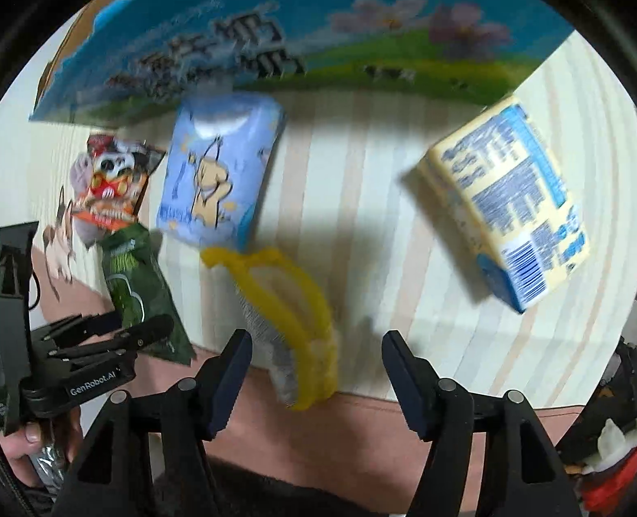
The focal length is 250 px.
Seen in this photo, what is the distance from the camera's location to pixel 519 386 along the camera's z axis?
10.7 centimetres

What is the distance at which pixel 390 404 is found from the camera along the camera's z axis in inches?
5.22

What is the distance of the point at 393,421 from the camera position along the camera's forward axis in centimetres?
13.4

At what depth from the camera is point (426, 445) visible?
0.433 ft

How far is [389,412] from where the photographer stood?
13.3 cm

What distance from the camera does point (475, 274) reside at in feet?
0.35
